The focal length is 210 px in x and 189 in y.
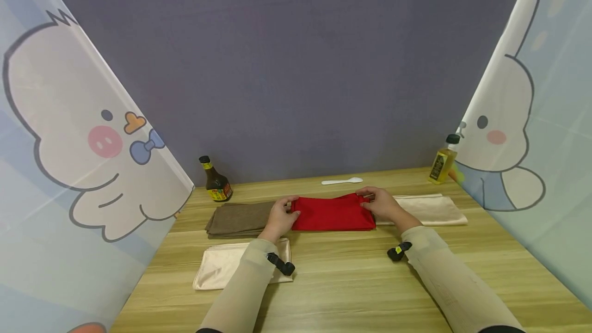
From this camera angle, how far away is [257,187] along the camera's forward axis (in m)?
0.826

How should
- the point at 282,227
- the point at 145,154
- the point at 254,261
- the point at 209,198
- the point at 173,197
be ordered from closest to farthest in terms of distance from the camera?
the point at 254,261 < the point at 282,227 < the point at 145,154 < the point at 173,197 < the point at 209,198

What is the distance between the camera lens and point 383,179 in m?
0.792

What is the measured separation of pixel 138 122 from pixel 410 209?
864 mm

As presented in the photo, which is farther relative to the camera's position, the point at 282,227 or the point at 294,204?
the point at 294,204

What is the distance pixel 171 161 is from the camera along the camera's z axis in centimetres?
73.1

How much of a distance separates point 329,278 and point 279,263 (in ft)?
0.427

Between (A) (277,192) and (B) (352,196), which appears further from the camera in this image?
(A) (277,192)

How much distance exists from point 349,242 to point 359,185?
24.6cm

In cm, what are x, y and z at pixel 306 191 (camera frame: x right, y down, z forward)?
(3.1, 9.7, 73.7)

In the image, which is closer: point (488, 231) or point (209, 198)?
point (488, 231)

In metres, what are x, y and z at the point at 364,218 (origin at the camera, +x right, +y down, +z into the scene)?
(0.198, 0.172, 0.619)

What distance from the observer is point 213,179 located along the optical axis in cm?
73.1

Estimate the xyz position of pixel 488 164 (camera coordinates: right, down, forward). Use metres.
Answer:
(0.552, -0.007, 0.604)

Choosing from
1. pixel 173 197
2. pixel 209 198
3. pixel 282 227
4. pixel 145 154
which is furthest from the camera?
pixel 209 198

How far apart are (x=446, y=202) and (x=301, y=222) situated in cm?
45.6

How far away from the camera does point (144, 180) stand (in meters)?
0.627

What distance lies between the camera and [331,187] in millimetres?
752

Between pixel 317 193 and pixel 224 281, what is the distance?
0.378 meters

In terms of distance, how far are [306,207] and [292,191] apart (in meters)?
0.117

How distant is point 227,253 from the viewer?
590mm

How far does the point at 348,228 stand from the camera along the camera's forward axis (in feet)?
2.019

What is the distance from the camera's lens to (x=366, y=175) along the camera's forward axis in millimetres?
846
